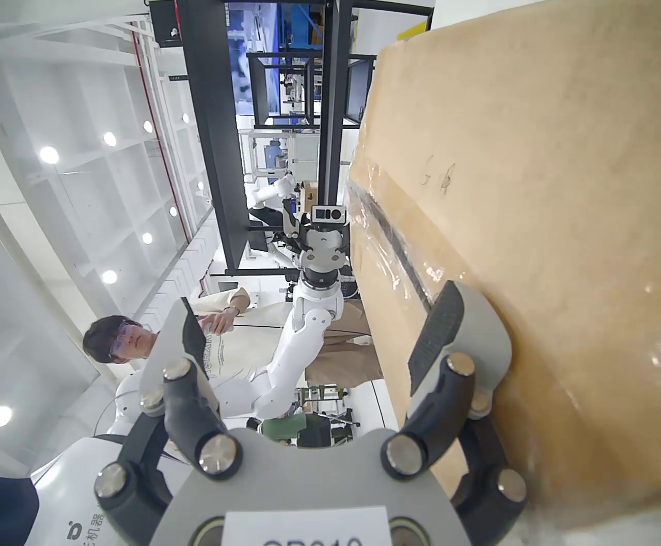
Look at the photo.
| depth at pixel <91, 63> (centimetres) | 351.5 |
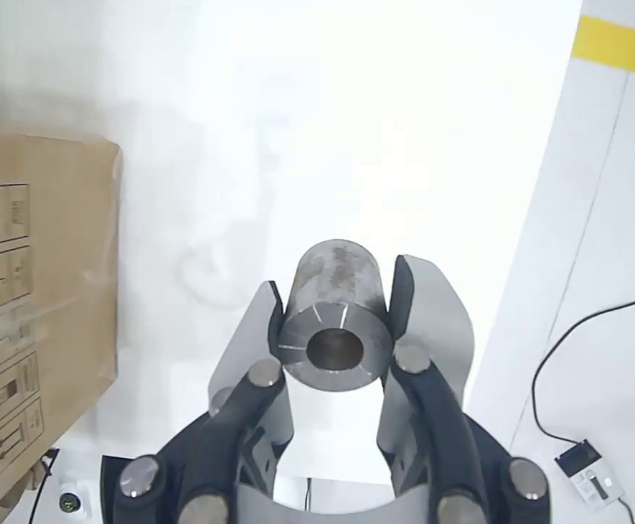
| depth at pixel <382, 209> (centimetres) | 31.3 |
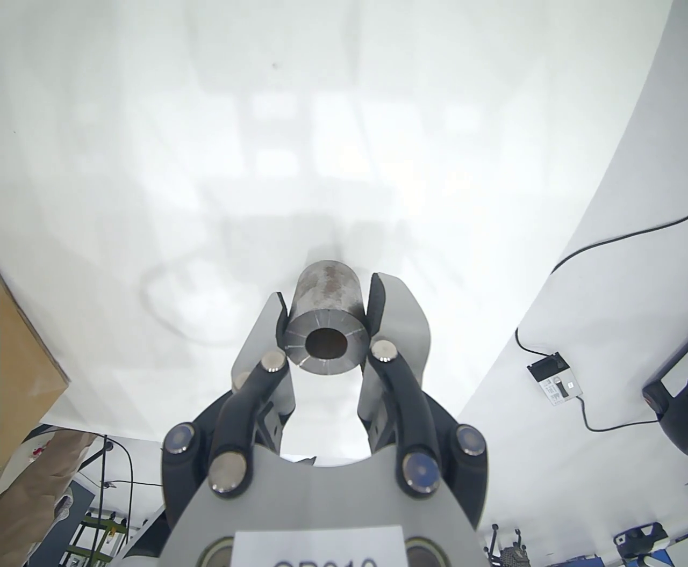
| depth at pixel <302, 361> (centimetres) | 11.1 |
